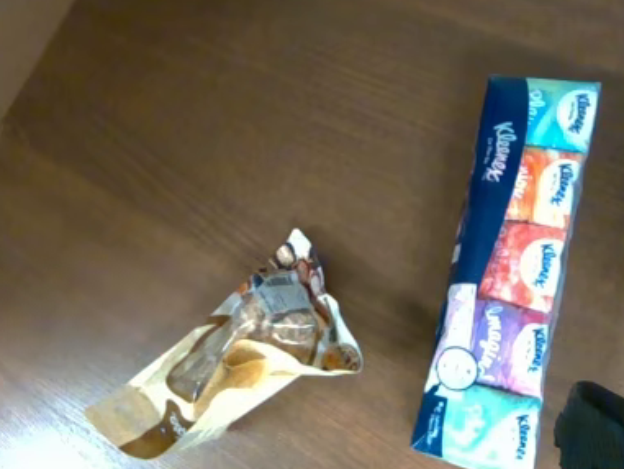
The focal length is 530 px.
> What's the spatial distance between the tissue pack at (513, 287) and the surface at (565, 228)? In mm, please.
51
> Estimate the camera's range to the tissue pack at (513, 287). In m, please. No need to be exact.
0.35
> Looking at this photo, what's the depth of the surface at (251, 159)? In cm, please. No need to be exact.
48
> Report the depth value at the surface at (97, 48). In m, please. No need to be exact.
0.55
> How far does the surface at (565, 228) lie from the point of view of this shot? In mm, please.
348
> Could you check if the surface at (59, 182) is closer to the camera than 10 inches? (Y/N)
N
